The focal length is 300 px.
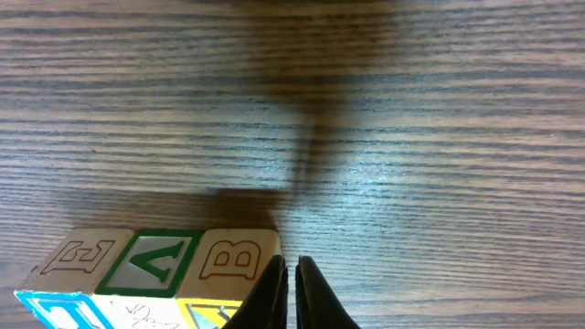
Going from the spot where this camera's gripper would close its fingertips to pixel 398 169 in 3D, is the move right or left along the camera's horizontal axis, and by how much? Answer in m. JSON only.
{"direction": "right", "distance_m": 0.035}

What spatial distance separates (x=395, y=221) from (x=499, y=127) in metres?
0.04

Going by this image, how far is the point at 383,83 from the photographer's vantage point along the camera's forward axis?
0.08 meters

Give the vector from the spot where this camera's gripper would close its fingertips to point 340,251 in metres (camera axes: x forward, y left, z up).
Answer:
(0.023, -0.020, 0.000)

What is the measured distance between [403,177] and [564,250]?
6.8 centimetres

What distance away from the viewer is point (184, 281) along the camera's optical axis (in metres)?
0.09

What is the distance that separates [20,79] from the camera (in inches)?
3.56

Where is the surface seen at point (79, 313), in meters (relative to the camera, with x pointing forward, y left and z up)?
(0.101, 0.073, -0.052)

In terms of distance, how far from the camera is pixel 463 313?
0.13 m

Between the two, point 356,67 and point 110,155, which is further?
point 110,155

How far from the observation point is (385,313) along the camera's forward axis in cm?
13.7

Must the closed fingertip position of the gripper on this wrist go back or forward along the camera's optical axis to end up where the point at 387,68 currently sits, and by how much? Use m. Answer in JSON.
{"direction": "back", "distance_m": 0.017}

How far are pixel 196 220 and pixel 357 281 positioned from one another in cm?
7.2

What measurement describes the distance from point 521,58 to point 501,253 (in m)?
0.07

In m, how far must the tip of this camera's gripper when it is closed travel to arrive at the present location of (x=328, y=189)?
0.03

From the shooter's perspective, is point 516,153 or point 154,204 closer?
point 516,153

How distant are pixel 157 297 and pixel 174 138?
0.164ft

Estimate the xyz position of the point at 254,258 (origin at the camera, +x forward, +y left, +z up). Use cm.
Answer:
(10.0, 1.2, -3.2)

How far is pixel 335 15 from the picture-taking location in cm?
7.2

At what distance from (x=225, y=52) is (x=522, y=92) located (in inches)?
3.13

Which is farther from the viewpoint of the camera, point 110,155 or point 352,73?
point 110,155

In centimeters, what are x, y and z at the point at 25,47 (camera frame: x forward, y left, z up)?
(8.5, 7.6, 3.3)

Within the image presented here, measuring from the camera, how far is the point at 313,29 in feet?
0.24

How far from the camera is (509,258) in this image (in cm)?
11.0

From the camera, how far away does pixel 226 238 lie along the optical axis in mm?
108
